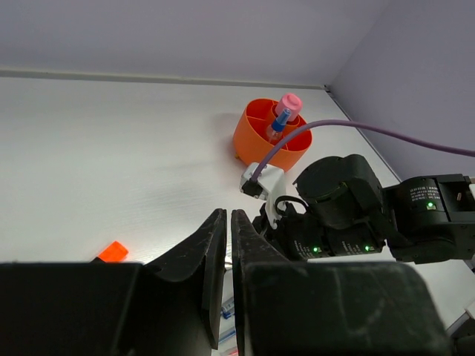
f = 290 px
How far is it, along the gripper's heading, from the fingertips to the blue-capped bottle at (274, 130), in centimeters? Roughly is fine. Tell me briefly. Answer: The gripper's remaining advance to be level with the blue-capped bottle at (274, 130) is 31 cm.
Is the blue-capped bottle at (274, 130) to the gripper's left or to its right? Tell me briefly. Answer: Horizontally, the blue-capped bottle at (274, 130) is offset from the gripper to the right.
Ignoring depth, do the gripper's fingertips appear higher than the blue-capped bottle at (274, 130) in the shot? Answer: No.
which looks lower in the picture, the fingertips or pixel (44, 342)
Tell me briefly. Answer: In the picture, pixel (44, 342) appears lower than the fingertips.
